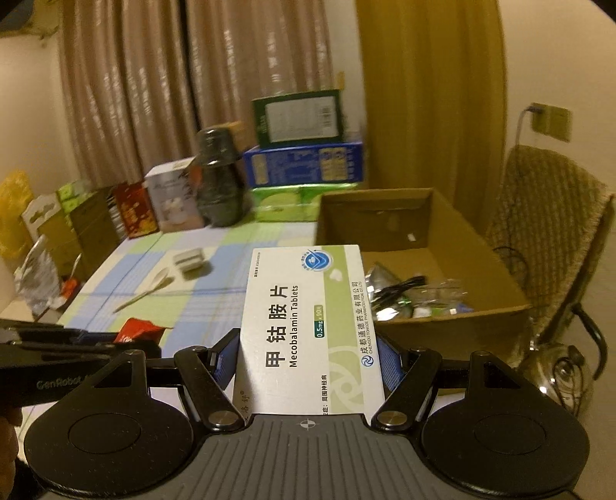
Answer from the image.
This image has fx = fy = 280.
Distance of the surface at 90,292 from the lens?
(a) 54.5 centimetres (b) 95.6 centimetres
a
Distance of the surface at 125,225 from the lens?
(a) 72.3 centimetres (b) 43.9 centimetres
a
Distance of the surface at 436,61 from the lens?
(a) 63.0 centimetres (b) 176.7 centimetres (c) 105.5 centimetres
a
Distance of the surface at 89,229 from the lens?
(a) 53.4 centimetres (b) 242.4 centimetres (c) 25.0 centimetres (d) 113.7 centimetres
d
Distance of the surface at 284,388 from the lens?
(a) 11.2 centimetres (b) 18.4 centimetres
a
Distance of the surface at 116,139 from the lens?
(a) 495.0 centimetres (b) 928.4 centimetres (c) 263.9 centimetres (d) 140.7 centimetres
d
Depth reading at the surface at 332,330?
(a) 3.4 centimetres (b) 6.6 centimetres (c) 1.7 centimetres (d) 13.1 centimetres
d
